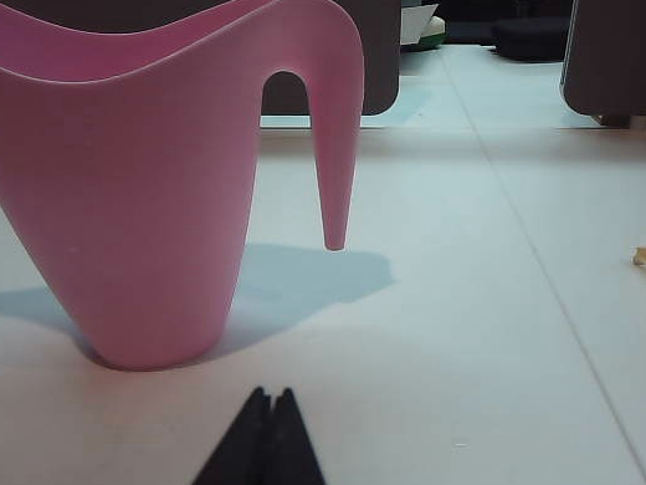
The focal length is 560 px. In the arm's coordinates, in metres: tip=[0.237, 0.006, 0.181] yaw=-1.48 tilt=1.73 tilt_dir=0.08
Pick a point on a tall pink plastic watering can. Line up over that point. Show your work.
Tall pink plastic watering can: at (137, 182)
Where the gripper would land: below the image
Gap right in the image: about -0.085 m
Gap up in the image: about 0.173 m
Image right, in the arm's axes = (cos(yaw), sin(yaw)) = (cos(-1.48), sin(-1.48)) = (0.091, -0.996)
Image up, in the arm's axes = (-sin(yaw), cos(yaw)) = (0.996, 0.091)
Move = gap right * image right + gap up * image up = -0.085 * (0.091, -0.996) + 0.173 * (0.996, 0.091) = (0.165, 0.100) m
Goal = tip + move = (0.237, 0.006) + (0.165, 0.100) = (0.402, 0.106) m
Distance to move = sqrt(0.165^2 + 0.100^2) = 0.193 m
Lined up before moving (within 0.02 m)? 0.193 >= 0.02, so no
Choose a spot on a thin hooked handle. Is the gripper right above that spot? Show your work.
Thin hooked handle: at (336, 133)
Where the gripper would land: below the image
Gap right in the image: about 0.009 m
Gap up in the image: about 0.238 m
Image right, in the arm's axes = (cos(yaw), sin(yaw)) = (cos(-1.48), sin(-1.48)) = (0.091, -0.996)
Image up, in the arm's axes = (-sin(yaw), cos(yaw)) = (0.996, 0.091)
Move = gap right * image right + gap up * image up = 0.009 * (0.091, -0.996) + 0.238 * (0.996, 0.091) = (0.238, 0.013) m
Goal = tip + move = (0.237, 0.006) + (0.238, 0.013) = (0.475, 0.019) m
Distance to move = sqrt(0.238^2 + 0.013^2) = 0.238 m
Lined up (within 0.02 m)? 0.238 >= 0.02, so no
